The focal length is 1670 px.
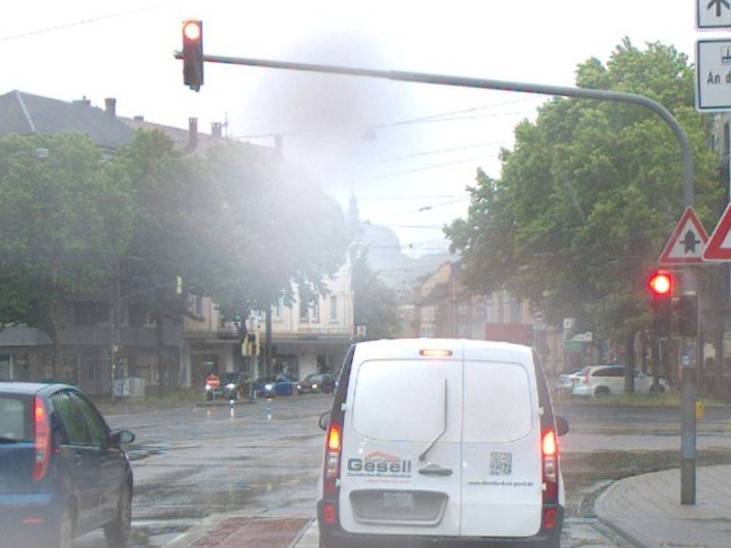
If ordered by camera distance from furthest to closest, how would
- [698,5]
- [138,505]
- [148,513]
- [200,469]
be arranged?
[698,5] → [138,505] → [148,513] → [200,469]

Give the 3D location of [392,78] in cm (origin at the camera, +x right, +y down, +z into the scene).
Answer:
(37, -248, 2256)

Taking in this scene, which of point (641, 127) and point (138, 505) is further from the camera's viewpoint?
point (641, 127)

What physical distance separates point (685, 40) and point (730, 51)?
535mm

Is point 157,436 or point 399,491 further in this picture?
point 157,436

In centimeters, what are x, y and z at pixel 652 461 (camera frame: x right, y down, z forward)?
(195, 121, 1119)

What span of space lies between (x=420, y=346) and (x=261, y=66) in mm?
11700

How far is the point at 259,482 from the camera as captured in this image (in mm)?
11320

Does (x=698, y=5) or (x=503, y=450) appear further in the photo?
(x=698, y=5)

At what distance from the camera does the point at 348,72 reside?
22.5m

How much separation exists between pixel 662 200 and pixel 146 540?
27.8ft

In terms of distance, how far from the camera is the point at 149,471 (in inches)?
512

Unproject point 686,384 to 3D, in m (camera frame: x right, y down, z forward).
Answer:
(2.17, 0.71, 11.19)

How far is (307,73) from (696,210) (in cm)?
548

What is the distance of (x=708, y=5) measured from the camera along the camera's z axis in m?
19.0

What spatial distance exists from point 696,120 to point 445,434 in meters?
8.93

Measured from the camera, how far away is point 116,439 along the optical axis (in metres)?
15.2

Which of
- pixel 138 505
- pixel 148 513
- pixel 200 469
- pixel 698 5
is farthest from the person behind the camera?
pixel 698 5

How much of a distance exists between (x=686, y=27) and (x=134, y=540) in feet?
30.9

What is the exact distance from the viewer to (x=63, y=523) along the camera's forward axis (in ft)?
42.6

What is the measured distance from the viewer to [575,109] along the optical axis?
19.3 metres

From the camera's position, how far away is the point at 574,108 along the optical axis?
19347mm

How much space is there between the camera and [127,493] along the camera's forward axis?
1527 centimetres
